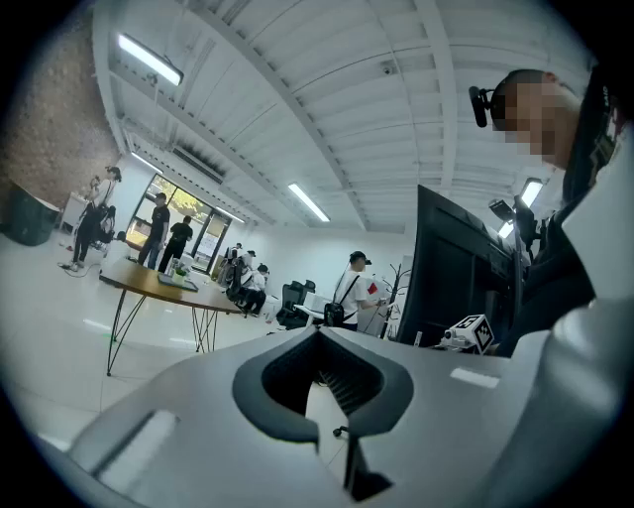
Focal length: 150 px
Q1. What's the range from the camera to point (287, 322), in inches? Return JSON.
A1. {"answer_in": 90.9}

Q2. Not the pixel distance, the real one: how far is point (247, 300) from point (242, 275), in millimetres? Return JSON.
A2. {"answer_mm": 569}

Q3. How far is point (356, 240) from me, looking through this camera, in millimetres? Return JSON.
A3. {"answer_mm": 3554}

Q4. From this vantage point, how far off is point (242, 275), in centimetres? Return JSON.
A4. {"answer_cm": 312.2}

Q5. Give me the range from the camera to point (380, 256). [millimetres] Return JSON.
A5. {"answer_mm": 3092}

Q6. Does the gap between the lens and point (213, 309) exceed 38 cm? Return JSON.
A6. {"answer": true}

